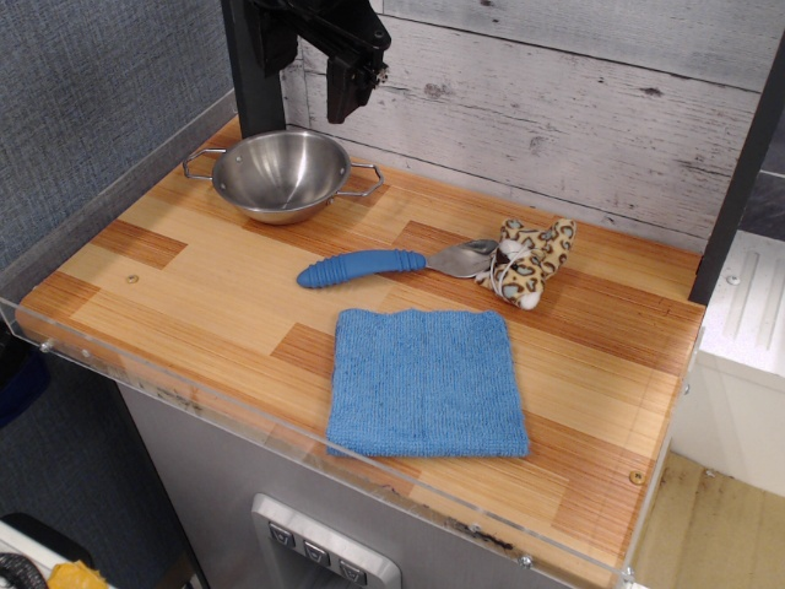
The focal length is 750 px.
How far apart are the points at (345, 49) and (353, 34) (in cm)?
2.0
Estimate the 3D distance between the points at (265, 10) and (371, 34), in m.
0.07
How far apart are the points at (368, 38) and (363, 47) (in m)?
0.005
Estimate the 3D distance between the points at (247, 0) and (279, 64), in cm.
4.9
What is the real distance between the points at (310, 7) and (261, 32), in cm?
5.1
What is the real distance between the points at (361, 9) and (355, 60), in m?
0.03
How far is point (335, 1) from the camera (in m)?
0.38
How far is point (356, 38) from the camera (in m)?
0.37
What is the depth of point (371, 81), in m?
0.39
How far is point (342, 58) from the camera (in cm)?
38.6
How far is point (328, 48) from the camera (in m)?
0.40
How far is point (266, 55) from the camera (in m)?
0.43
